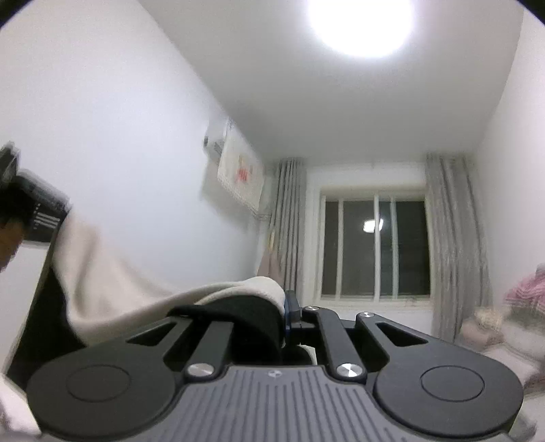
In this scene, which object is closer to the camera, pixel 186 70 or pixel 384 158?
pixel 186 70

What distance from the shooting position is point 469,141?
2.19 metres

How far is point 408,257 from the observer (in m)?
2.65

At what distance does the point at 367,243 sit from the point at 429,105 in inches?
67.56

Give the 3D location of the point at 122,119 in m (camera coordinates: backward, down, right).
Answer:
(-1.259, -0.730, -0.947)

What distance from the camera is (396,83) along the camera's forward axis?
1772 millimetres

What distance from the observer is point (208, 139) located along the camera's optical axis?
206.1 centimetres

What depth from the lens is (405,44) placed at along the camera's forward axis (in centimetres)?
135.8

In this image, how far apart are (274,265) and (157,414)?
2718 mm

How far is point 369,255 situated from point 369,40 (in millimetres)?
2240

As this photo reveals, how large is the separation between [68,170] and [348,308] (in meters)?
2.69

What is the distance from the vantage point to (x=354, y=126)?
2445 millimetres

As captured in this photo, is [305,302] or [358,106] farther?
[305,302]

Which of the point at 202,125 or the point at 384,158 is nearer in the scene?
the point at 202,125

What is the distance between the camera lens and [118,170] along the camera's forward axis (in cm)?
127.9

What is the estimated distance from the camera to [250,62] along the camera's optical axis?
179.1cm

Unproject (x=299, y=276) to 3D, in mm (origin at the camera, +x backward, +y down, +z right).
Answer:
(-2782, 448, 284)

